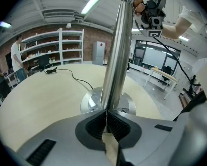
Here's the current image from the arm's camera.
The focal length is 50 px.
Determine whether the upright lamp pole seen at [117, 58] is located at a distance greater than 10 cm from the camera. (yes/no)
No

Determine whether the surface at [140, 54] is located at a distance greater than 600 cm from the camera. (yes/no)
No

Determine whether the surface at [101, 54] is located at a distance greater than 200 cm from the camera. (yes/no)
Yes

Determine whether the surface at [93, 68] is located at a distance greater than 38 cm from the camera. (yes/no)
Yes

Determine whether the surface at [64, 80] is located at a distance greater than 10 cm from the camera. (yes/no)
Yes

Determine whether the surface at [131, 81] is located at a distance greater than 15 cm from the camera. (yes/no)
Yes

